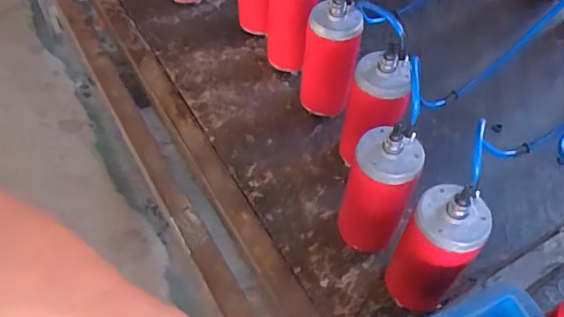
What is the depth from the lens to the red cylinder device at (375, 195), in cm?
61.6
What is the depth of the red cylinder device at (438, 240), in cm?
57.5
